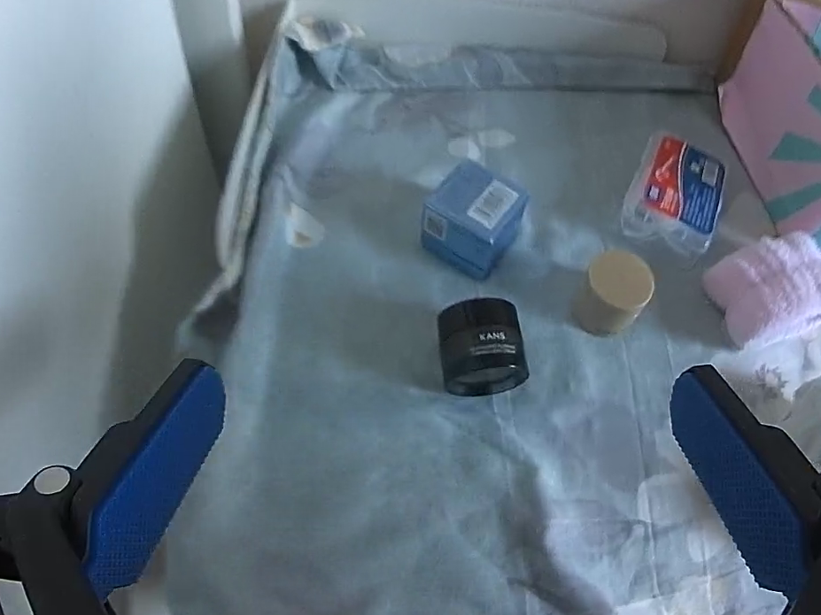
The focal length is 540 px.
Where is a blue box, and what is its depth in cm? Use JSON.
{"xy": [471, 218], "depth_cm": 25.7}
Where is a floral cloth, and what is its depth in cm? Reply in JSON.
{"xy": [406, 577], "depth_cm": 18.0}
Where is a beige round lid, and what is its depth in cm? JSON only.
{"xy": [618, 277], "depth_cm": 24.8}
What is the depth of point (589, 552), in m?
0.19
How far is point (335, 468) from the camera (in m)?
0.20
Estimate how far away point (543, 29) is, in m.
0.36
